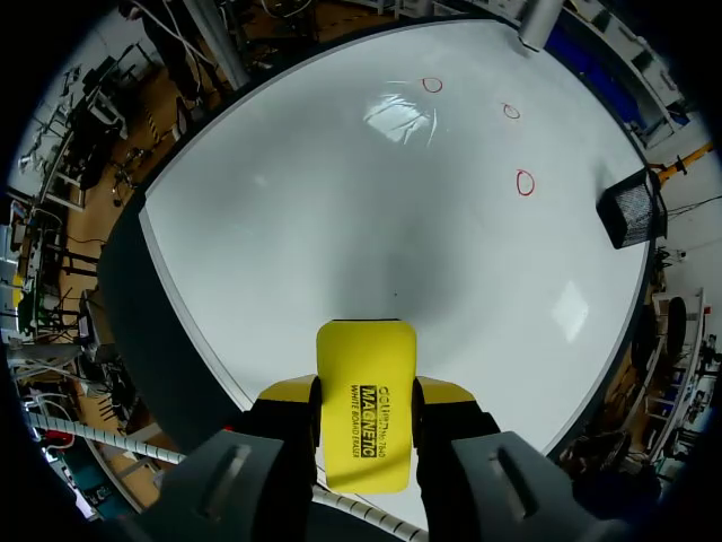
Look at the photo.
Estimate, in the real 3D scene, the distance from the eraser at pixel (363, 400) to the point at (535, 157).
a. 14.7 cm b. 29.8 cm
b
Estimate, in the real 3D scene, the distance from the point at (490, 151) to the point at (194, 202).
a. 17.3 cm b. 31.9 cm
b
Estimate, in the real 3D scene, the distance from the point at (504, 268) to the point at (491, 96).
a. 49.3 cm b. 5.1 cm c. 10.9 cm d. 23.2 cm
d
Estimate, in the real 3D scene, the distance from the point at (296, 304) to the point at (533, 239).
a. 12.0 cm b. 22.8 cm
b
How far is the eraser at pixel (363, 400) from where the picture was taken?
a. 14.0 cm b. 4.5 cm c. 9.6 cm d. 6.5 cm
c
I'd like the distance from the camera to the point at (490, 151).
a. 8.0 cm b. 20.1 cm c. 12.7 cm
b
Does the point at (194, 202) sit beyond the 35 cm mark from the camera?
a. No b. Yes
a
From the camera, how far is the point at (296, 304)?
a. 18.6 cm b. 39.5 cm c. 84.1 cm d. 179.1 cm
a
